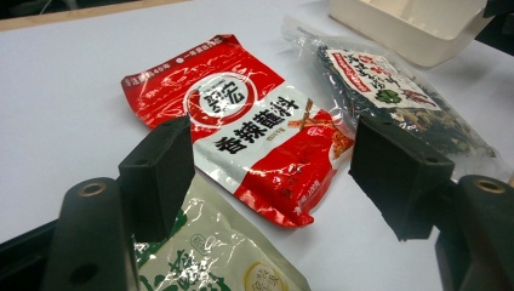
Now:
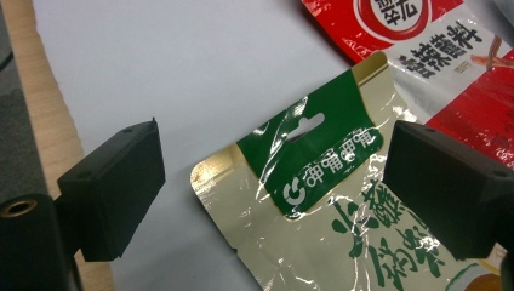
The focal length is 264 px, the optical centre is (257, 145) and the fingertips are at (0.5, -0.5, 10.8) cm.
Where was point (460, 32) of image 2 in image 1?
[281, 104]
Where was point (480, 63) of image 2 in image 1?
[295, 126]
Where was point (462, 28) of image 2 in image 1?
[283, 101]
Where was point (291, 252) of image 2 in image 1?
out of view
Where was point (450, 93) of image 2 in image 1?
[252, 161]
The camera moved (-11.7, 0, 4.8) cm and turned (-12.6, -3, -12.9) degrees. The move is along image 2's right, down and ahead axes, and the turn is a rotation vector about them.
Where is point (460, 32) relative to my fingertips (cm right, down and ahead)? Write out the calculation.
Same point in image 1: (281, 104)
Lens distortion: small
Corrected for the turn = (281, 104) rotated by (12.6, 3, 12.9) degrees = (313, 50)
Parallax in x = 313 - 460 = -147 px
Pixels from centre = 313 - 257 = 56 px
Depth = (focal length * move right - pixels from centre * move ahead) / parallax = (264 * (-11.7) - 56 * 4.8) / (-147) = (-3088.8 - 268.8) / (-147) = -3357.6 / (-147) = 22.8 cm
Right of the camera: about 17.7 cm
Down from the camera: about -10.0 cm
From the fingertips = (right, down, depth) - fingertips = (17.7, -10.0, 22.8) - (0.5, -0.5, 10.8) = (17.2, -9.5, 12.0) cm
Would closing now pinch that exact spot? no
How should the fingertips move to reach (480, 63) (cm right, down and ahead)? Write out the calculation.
Same point in image 1: (295, 126)
Lens distortion: small
Corrected for the turn = (295, 126) rotated by (12.6, 3, 12.9) degrees = (321, 77)
Parallax in x = 321 - 480 = -159 px
Pixels from centre = 321 - 257 = 64 px
Depth = (focal length * move right - pixels from centre * move ahead) / parallax = (264 * (-11.7) - 64 * 4.8) / (-159) = (-3088.8 - 307.2) / (-159) = -3396 / (-159) = 21.4 cm
Right of the camera: about 18.3 cm
Down from the camera: about -6.7 cm
From the fingertips = (right, down, depth) - fingertips = (18.3, -6.7, 21.4) - (0.5, -0.5, 10.8) = (17.8, -6.2, 10.6) cm
Would closing now pinch that exact spot? no
